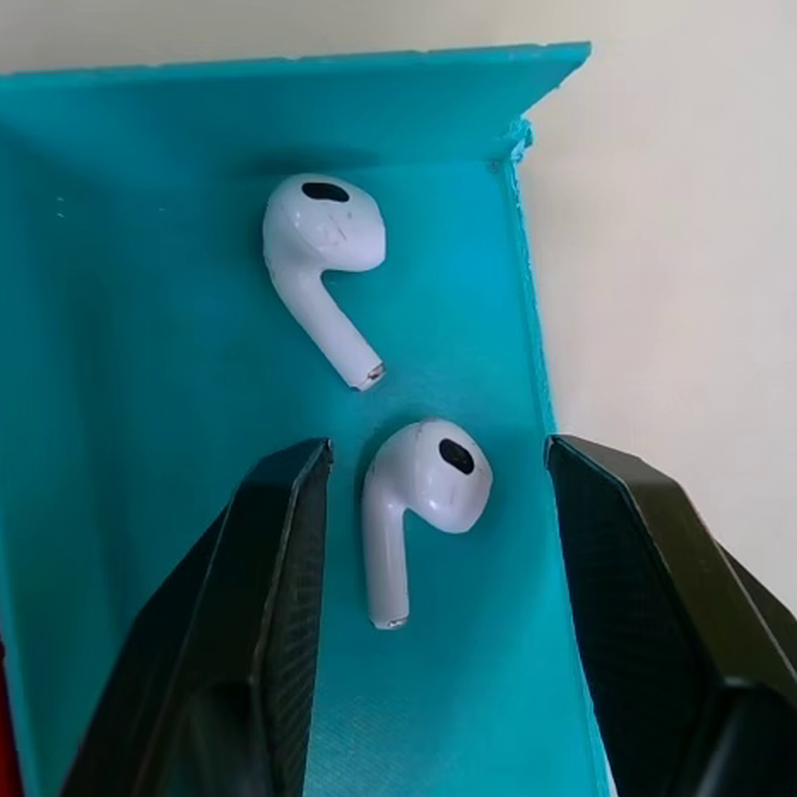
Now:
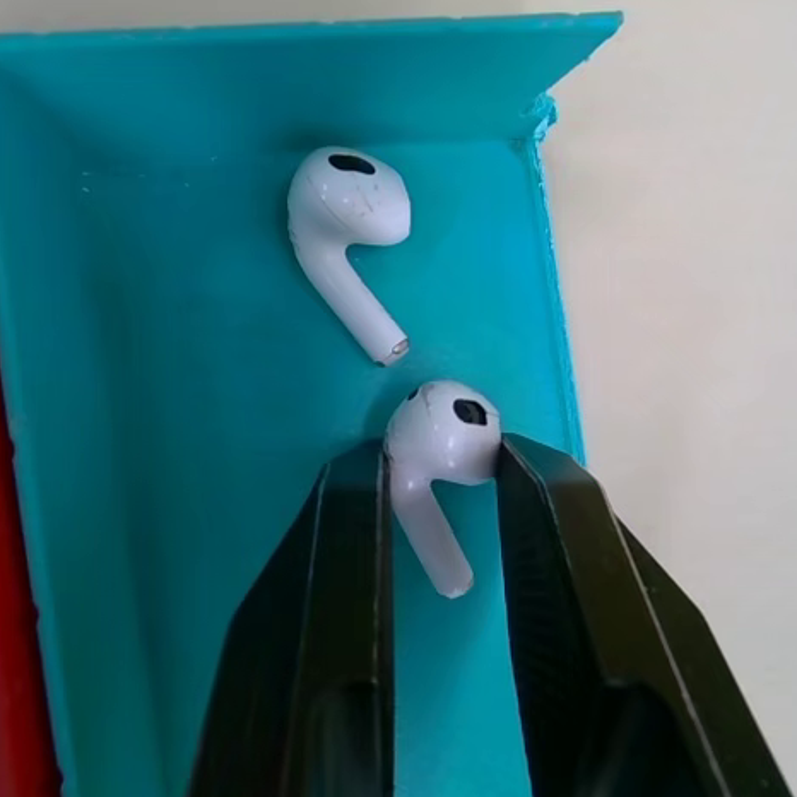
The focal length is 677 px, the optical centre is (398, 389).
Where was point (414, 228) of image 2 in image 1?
[389, 252]
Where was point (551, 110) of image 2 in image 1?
[527, 133]
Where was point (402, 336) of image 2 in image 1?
[378, 360]
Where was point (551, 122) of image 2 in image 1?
[527, 144]
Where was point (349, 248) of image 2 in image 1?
[324, 273]
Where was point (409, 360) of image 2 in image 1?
[386, 383]
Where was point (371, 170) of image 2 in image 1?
[345, 197]
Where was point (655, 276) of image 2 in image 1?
[638, 291]
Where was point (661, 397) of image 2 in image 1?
[644, 412]
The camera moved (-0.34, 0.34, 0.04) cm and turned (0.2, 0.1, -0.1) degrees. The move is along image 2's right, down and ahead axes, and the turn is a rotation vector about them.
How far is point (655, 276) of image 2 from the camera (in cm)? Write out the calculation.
Match in image 1: (638, 291)
Lens distortion: small
Corrected for the turn = (638, 291) rotated by (-0.2, -0.1, 0.1) degrees = (637, 294)
Disparity in x = 637 - 655 = -18 px
Pixels from centre = 637 - 398 = 239 px
Depth = (focal length * move right - pixels from centre * move ahead) / disparity = (677 * (-0.34) - 239 * 0.04) / (-18) = (-230.18 - 9.56) / (-18) = -239.74 / (-18) = 13.3 cm
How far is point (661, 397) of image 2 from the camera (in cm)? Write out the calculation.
Match in image 1: (644, 412)
Lens distortion: small
Corrected for the turn = (644, 412) rotated by (-0.2, -0.1, 0.1) degrees = (643, 415)
Disparity in x = 643 - 661 = -18 px
Pixels from centre = 643 - 398 = 245 px
Depth = (focal length * move right - pixels from centre * move ahead) / disparity = (677 * (-0.34) - 245 * 0.04) / (-18) = (-230.18 - 9.8) / (-18) = -239.98 / (-18) = 13.3 cm
